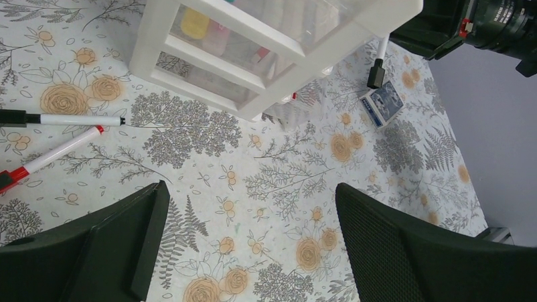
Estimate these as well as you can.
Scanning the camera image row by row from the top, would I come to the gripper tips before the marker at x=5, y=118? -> no
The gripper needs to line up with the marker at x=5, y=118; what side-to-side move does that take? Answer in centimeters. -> left: 21.0
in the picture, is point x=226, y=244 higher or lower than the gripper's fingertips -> lower
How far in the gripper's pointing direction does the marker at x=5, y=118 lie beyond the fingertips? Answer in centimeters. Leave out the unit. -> 9.5
